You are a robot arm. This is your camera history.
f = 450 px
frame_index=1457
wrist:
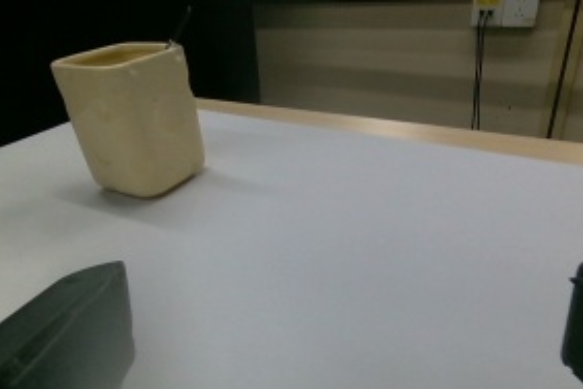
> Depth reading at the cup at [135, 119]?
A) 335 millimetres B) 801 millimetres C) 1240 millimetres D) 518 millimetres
A) 335 millimetres
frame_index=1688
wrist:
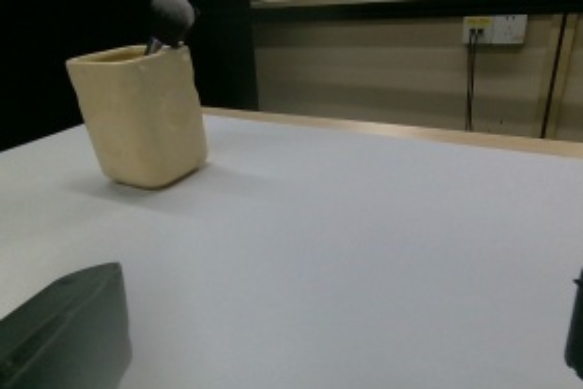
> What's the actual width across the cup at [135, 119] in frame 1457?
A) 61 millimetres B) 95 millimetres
B) 95 millimetres
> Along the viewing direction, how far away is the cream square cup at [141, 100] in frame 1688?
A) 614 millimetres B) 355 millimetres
B) 355 millimetres
